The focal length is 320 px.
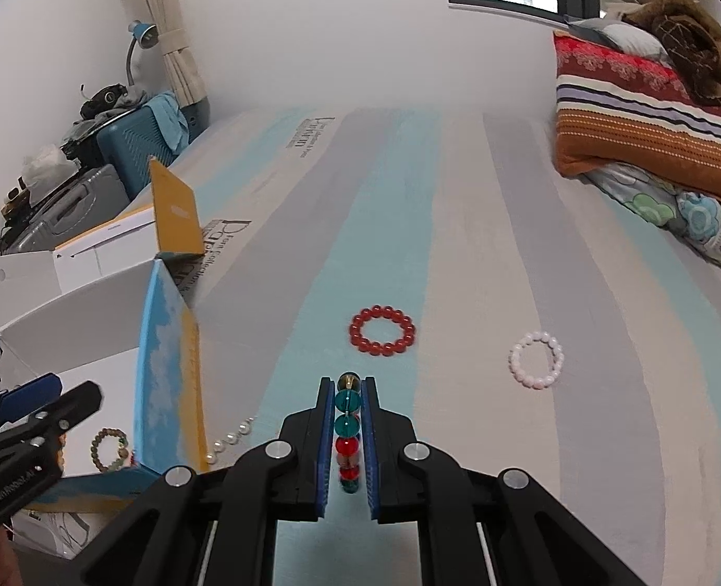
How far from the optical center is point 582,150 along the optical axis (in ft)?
1.95

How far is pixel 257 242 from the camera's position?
51.9 centimetres

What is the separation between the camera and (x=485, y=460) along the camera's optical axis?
0.800 ft

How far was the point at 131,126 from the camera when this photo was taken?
757mm

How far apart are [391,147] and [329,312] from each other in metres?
0.57

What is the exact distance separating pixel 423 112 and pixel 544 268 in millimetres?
754

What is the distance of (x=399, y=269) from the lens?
44.3cm

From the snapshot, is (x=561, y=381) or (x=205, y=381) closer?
(x=561, y=381)

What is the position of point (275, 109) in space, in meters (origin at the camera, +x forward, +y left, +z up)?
(1.041, 0.314, 0.695)

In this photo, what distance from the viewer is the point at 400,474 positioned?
0.07m

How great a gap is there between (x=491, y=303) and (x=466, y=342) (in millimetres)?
76

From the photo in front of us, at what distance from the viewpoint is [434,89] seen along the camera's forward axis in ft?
3.05

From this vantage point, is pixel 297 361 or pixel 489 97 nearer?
pixel 297 361

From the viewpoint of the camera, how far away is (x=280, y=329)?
1.225 ft

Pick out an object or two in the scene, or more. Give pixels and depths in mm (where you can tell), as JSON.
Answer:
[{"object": "striped bedspread", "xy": [447, 231], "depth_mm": 505}, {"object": "multicoloured bracelet", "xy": [347, 429]}]

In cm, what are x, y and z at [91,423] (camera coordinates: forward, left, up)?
(27.3, 33.9, -15.9)

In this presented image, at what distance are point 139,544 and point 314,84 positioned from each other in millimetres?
1251

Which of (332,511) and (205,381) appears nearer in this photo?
(332,511)
